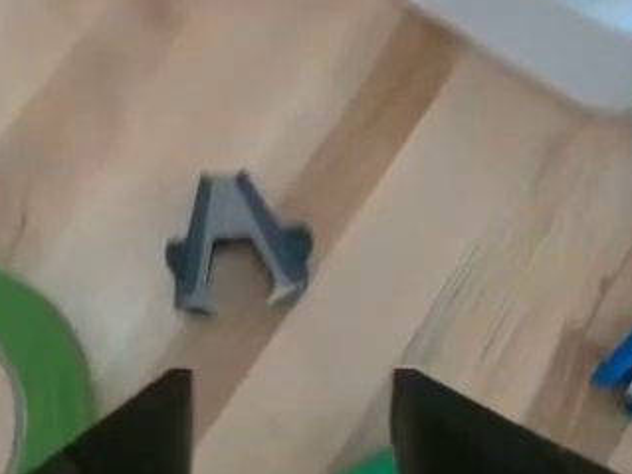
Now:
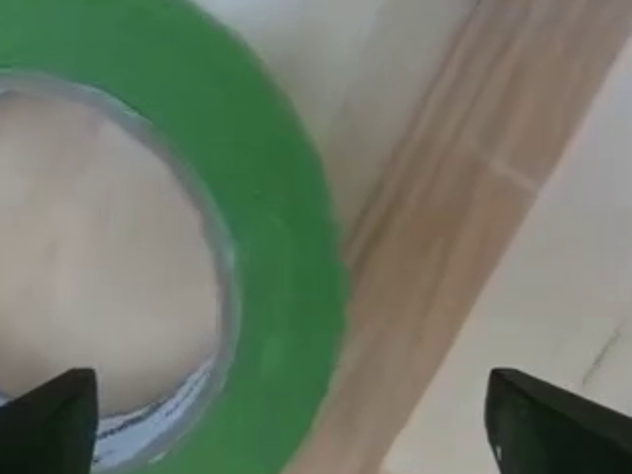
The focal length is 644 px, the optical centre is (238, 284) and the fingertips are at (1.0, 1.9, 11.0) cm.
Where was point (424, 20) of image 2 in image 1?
[156, 334]
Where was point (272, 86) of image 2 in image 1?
[78, 343]
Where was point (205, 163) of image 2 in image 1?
[25, 373]
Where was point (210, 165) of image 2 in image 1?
[28, 375]
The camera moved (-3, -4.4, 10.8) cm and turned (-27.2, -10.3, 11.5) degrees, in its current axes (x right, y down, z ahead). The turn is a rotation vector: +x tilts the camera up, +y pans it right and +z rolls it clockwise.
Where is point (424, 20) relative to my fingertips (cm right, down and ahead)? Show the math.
Same point in image 1: (156, 334)
Lens distortion: small
Corrected for the turn = (156, 334) rotated by (27.2, 10.3, -11.5) degrees = (252, 21)
Shift in x = 252 - 424 = -172 px
Pixels from centre = 252 - 238 = 14 px
Depth = (focal length × move right - pixels from centre × move ahead) / shift = (644 × (-3) - 14 × 10.8) / (-172) = (-1932 - 151.2) / (-172) = -2083.2 / (-172) = 12.1 cm
Right of the camera = (x - centre x) × depth / focal length = (424 - 238) × 12.1 / 644 = 3.5 cm
Down from the camera = (y - centre y) × depth / focal length = (20 - 284) × 12.1 / 644 = -5.0 cm
Offset = (right, down, depth) - fingertips = (3.5, -5.0, 12.1) - (1.0, 1.9, 11.0) = (2.5, -6.9, 1.1) cm
If I closed now, would that point be between the fingertips? no
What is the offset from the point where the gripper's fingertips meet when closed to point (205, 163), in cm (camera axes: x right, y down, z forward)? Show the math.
Same point in image 1: (25, 373)
Lens distortion: small
Corrected for the turn = (25, 373) rotated by (27.2, 10.3, -11.5) degrees = (134, 92)
Shift in x = 134 - 205 = -71 px
Pixels from centre = 134 - 238 = -104 px
Depth = (focal length × move right - pixels from centre × move ahead) / shift = (644 × (-3) - (-104) × 10.8) / (-71) = (-1932 - (-1123.2)) / (-71) = -808.8 / (-71) = 11.4 cm
Right of the camera = (x - centre x) × depth / focal length = (205 - 238) × 11.4 / 644 = -0.6 cm
Down from the camera = (y - centre y) × depth / focal length = (163 - 284) × 11.4 / 644 = -2.1 cm
Offset = (right, down, depth) - fingertips = (-0.6, -2.1, 11.4) - (1.0, 1.9, 11.0) = (-1.6, -4.0, 0.4) cm
If I closed now, would that point be between the fingertips? no
